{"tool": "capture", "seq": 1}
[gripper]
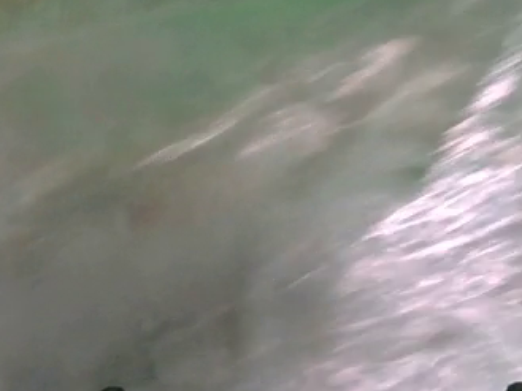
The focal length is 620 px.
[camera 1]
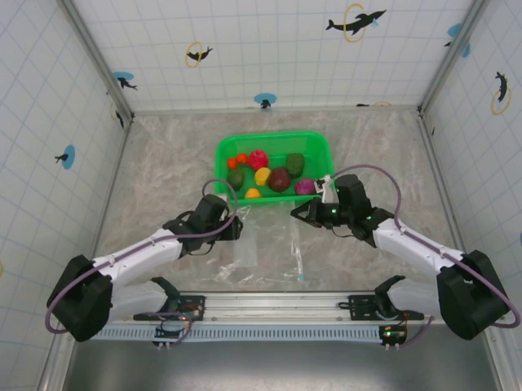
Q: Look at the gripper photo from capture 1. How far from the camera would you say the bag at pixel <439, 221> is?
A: 155 millimeters.
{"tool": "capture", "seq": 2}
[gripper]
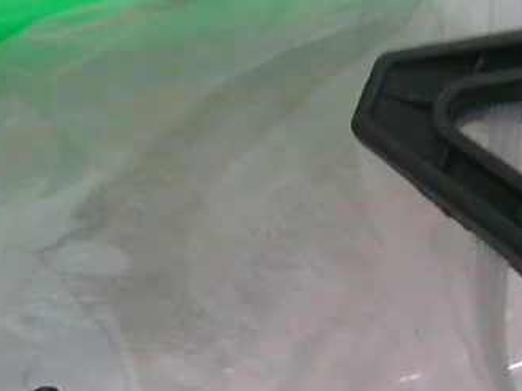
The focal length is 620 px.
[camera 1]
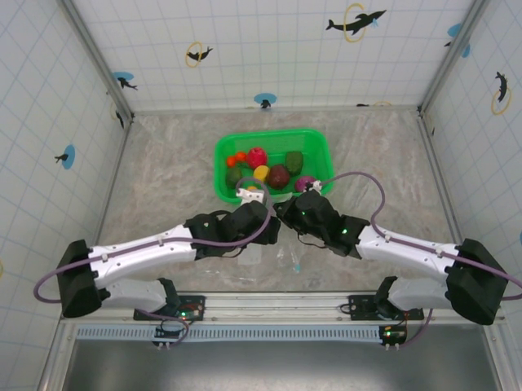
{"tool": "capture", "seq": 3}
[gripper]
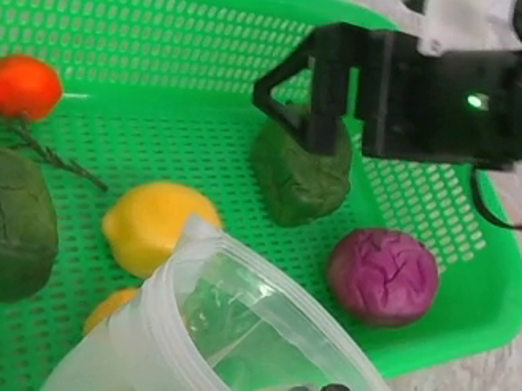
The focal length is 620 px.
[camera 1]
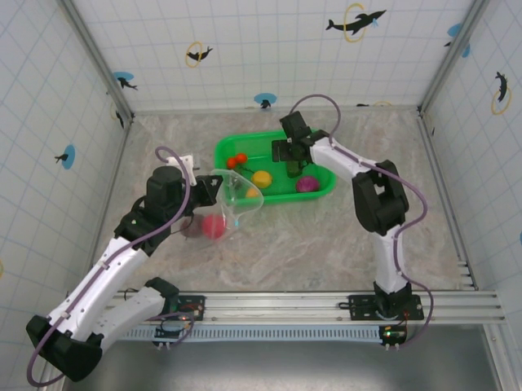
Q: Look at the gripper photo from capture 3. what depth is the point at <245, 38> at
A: 430 millimeters.
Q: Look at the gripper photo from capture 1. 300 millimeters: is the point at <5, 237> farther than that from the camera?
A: No.
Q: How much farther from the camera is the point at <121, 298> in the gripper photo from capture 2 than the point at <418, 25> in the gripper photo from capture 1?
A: 78 millimeters.
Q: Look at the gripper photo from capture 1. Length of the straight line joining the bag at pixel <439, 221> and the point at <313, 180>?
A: 35 millimeters.
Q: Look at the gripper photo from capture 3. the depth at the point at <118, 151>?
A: 409 millimeters.
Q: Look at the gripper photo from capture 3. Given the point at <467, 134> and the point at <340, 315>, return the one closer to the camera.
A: The point at <467, 134>.
